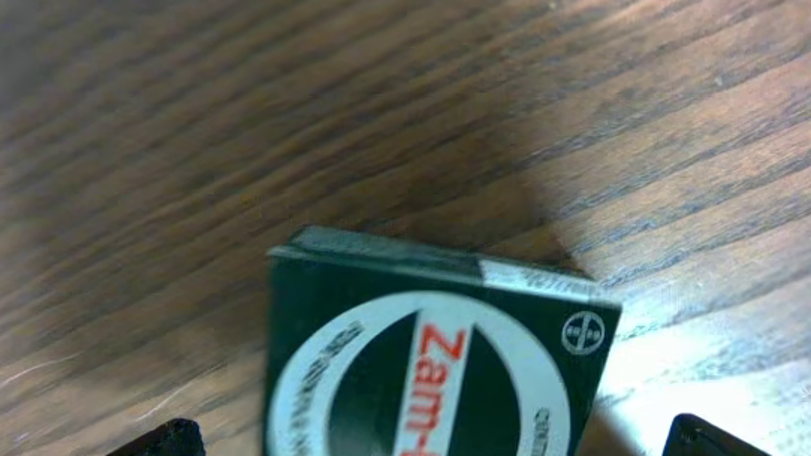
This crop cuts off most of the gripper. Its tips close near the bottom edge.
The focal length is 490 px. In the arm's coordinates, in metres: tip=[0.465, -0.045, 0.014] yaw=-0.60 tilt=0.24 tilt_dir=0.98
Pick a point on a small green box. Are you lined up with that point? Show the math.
Small green box: at (440, 344)
Where the gripper would land: (417, 442)
Gap right in the picture ≈ 0.003 m
Gap up in the picture ≈ 0.023 m
Picture right, in the arm's axes = (cos(yaw), sin(yaw)) = (cos(-0.60), sin(-0.60)) = (0.825, -0.565)
Picture up, in the arm's axes = (-sin(yaw), cos(yaw)) = (0.565, 0.825)
Move = gap right · picture right + gap up · picture up = 0.003 · (0.825, -0.565) + 0.023 · (0.565, 0.825) = (0.015, 0.017) m
New position = tip + move = (0.465, -0.045) + (0.015, 0.017) = (0.480, -0.028) m
Length of the move = √(0.015² + 0.017²) = 0.023 m
Lined up (within 0.02 m)? 0.023 ≥ 0.02, so no
